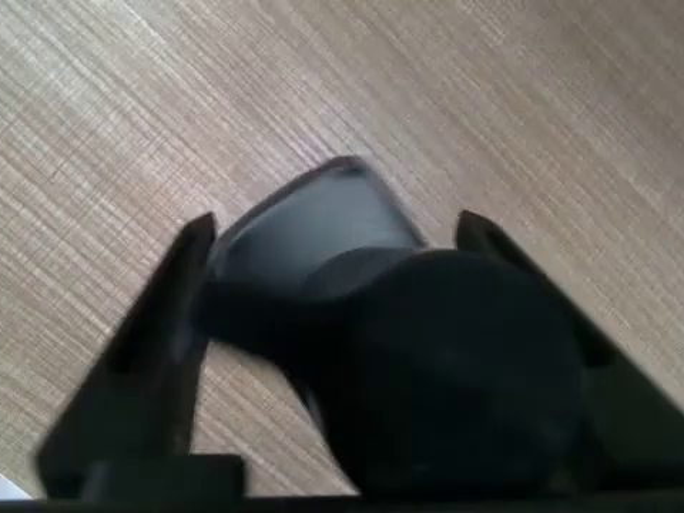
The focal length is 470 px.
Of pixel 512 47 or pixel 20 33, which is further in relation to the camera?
pixel 512 47

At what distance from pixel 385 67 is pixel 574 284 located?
130mm

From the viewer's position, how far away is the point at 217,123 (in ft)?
0.586

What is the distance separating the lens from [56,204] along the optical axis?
0.165 m

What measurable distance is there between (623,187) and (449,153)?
87 millimetres

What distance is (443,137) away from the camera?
0.202 meters

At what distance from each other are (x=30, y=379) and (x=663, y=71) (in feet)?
0.991

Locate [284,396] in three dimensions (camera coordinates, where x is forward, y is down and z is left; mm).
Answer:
(193, 58, 24)

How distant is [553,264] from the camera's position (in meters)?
0.220

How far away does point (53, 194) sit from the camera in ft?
0.541

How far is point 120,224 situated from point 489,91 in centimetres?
16.3

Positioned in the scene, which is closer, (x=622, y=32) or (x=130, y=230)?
(x=130, y=230)

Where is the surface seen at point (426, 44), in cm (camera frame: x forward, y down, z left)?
(19.9, -8.9, -3.5)

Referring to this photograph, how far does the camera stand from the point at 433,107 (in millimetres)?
201

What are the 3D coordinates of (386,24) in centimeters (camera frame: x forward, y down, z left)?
(19.4, -9.6, -1.8)

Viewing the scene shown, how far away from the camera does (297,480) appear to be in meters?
0.196

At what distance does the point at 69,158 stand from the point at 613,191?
233 mm

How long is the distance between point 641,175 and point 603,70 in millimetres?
51

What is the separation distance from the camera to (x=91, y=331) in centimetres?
17.1

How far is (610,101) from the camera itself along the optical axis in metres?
0.222

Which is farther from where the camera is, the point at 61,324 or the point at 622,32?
the point at 622,32
